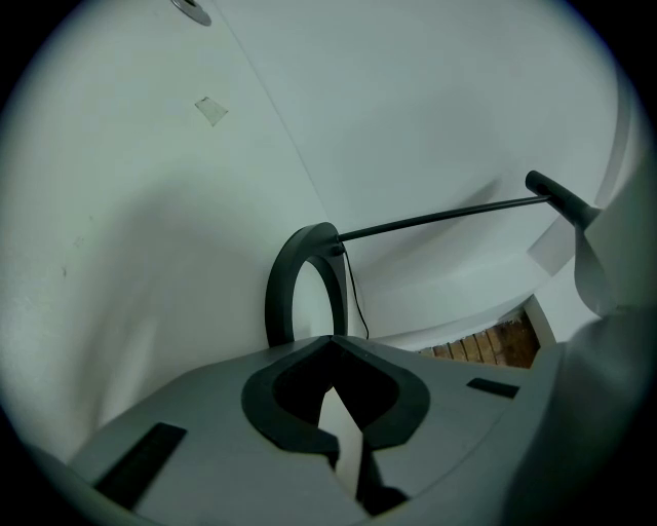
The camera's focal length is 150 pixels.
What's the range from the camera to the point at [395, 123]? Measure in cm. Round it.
17 cm.
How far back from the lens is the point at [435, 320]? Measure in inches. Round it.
14 in.
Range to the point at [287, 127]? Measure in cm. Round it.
18 cm.
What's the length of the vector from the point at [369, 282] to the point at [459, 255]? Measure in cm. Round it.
28 cm.
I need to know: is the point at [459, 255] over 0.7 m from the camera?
No.
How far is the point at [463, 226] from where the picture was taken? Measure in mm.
295 mm.
